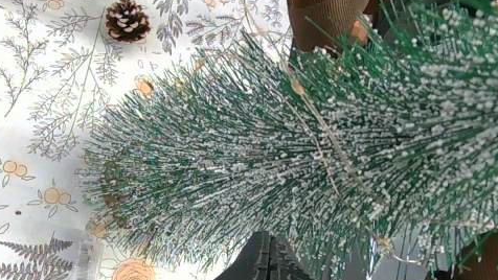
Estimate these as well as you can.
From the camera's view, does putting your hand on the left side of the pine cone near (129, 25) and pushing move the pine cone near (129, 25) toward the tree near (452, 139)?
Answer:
Yes
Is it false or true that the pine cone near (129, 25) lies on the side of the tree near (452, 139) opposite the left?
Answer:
False
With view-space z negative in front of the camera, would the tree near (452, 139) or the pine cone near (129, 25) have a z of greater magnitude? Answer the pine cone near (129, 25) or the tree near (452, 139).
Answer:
The pine cone
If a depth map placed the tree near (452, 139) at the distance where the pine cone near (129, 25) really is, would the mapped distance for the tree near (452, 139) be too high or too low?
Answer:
Too high
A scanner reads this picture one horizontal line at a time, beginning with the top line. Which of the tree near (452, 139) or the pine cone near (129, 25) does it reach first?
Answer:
The pine cone
